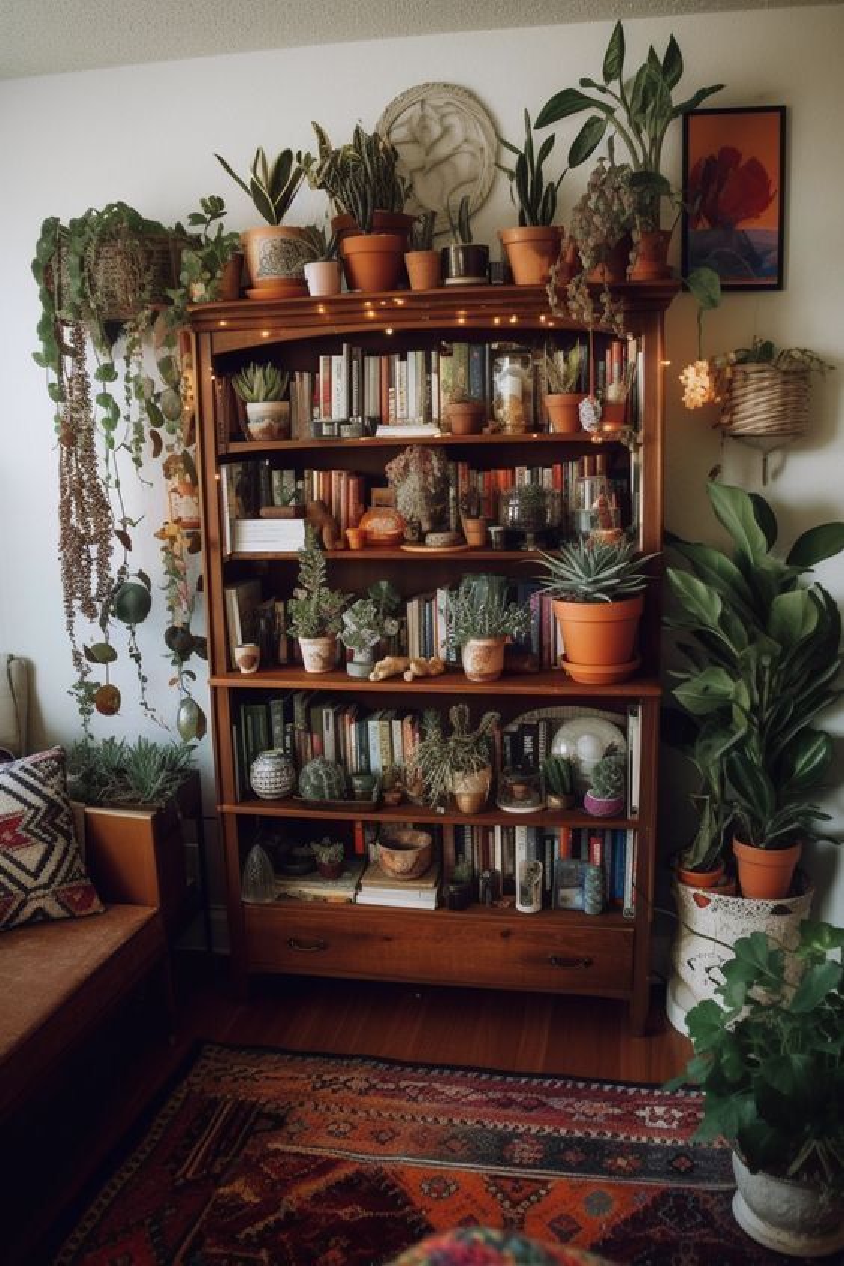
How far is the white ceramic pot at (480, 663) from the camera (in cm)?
249.6
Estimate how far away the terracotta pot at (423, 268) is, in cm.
238.2
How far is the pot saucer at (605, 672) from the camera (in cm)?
241.8
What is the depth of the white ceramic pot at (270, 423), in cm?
260.4
